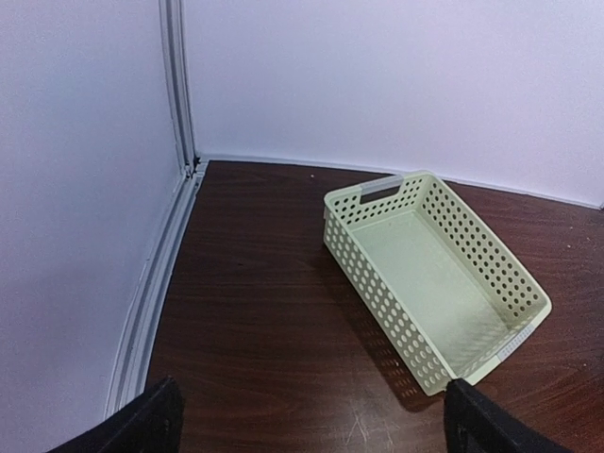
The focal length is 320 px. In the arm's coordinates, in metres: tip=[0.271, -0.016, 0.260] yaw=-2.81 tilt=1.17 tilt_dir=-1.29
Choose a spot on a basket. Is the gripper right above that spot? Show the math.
Basket: pixel (454, 301)
Where the gripper would land: (287, 450)
Offset right in the image ≈ 0.232 m
Offset up in the image ≈ 0.193 m
Image right, in the arm's axes = (cos(yaw), sin(yaw)) = (cos(-2.81), sin(-2.81)) = (-0.946, -0.326)
Image up, in the arm's axes = (-sin(yaw), cos(yaw)) = (0.326, -0.946)
Move = offset right × image right + offset up × image up = 0.232 × (-0.946, -0.326) + 0.193 × (0.326, -0.946) = (-0.157, -0.258) m
Goal = tip + move = (0.271, -0.016) + (-0.157, -0.258) = (0.114, -0.274) m
Length of the move = √((-0.157)² + (-0.258)²) = 0.302 m
Lined up (within 0.02 m)? 0.302 ≥ 0.02, so no
